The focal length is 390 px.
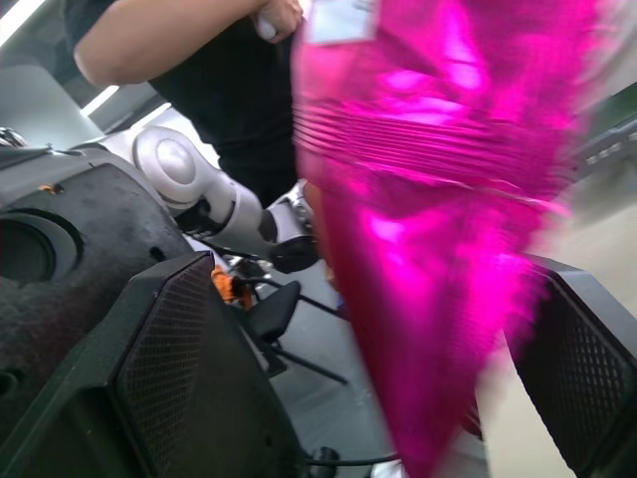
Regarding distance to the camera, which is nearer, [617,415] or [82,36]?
[617,415]

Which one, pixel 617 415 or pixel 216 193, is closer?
pixel 617 415

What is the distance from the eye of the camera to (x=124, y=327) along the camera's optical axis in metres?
0.065

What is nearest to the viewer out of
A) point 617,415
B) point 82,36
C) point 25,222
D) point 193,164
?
point 617,415

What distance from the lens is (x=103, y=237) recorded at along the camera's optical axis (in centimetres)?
21.8

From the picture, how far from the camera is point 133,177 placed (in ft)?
0.849

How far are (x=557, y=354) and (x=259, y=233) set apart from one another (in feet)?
1.182

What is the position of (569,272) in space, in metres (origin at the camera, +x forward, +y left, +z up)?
(0.074, -0.048, -0.007)

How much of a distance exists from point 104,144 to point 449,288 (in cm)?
27.9

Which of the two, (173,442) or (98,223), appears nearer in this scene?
(173,442)

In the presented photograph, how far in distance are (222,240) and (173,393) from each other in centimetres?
32.4

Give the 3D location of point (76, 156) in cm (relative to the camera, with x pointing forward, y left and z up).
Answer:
(23.2, 14.3, 4.8)

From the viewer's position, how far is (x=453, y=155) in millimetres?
73

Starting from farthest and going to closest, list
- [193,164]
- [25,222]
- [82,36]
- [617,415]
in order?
1. [82,36]
2. [193,164]
3. [25,222]
4. [617,415]

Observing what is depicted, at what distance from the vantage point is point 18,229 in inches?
7.39

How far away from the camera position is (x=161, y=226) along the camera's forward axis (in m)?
0.259

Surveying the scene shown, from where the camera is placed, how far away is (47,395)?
55 mm

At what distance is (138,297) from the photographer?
72 mm

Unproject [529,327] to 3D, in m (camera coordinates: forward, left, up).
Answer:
(0.080, -0.044, -0.018)

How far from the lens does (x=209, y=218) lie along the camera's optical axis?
35.9cm

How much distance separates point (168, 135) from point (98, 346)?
28.8cm

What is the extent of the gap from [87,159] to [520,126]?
0.242 m

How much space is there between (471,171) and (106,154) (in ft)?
0.805
